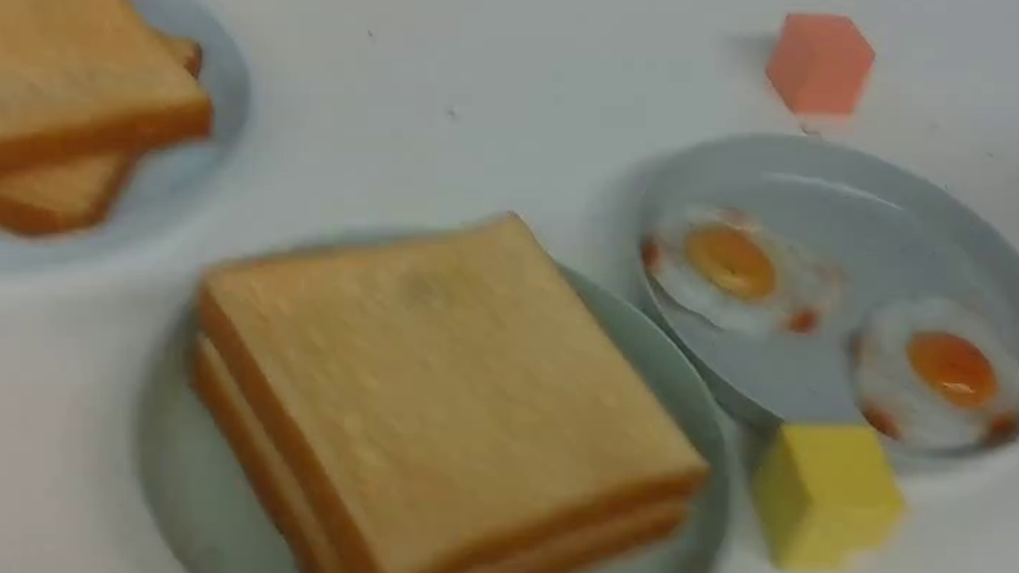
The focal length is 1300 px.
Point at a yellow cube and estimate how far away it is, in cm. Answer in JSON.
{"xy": [827, 492], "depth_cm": 41.7}
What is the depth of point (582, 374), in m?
0.412
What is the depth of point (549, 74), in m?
0.606
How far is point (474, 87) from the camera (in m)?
0.579
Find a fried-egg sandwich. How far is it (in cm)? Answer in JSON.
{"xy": [437, 420], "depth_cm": 37.5}
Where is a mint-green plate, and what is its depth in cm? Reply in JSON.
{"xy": [219, 549], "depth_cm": 36.8}
